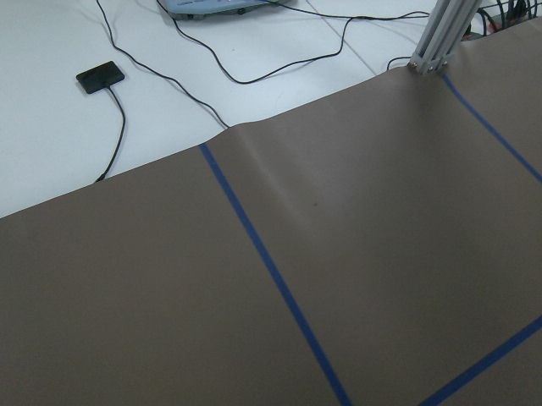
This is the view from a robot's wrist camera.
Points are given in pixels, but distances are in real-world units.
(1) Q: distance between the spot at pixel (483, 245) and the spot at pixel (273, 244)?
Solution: 0.260 meters.
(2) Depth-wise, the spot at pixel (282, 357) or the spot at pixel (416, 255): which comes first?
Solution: The spot at pixel (282, 357).
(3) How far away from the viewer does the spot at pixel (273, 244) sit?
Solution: 0.469 meters.
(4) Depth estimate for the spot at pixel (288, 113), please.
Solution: 0.570 meters.
